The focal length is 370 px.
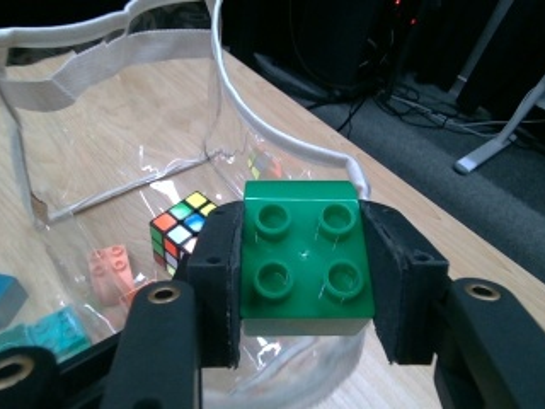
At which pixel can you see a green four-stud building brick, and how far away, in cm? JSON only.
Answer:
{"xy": [307, 249], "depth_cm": 9.4}

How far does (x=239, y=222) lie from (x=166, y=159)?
0.373m

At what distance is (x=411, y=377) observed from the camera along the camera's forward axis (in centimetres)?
31.6

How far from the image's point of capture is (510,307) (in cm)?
6.2

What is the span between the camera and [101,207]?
38.1 cm

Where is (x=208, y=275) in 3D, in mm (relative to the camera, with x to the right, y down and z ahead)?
(-12, 14, 71)

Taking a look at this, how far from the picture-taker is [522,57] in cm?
173.6

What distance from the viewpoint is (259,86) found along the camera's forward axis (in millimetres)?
587

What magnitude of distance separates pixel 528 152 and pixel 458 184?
0.556 m

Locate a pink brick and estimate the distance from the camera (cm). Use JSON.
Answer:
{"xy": [113, 273], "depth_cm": 31.2}

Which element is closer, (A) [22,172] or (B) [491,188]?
(A) [22,172]

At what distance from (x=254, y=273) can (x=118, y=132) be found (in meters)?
0.429

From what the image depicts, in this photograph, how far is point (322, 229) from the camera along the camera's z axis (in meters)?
0.095

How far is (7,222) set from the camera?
1.154ft

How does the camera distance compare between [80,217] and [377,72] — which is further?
[377,72]

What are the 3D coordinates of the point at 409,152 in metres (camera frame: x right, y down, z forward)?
(0.611, -0.231, 1.656)

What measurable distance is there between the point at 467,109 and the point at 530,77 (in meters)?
0.305

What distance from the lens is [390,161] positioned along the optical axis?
62.79 inches

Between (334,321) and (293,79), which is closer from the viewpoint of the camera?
(334,321)
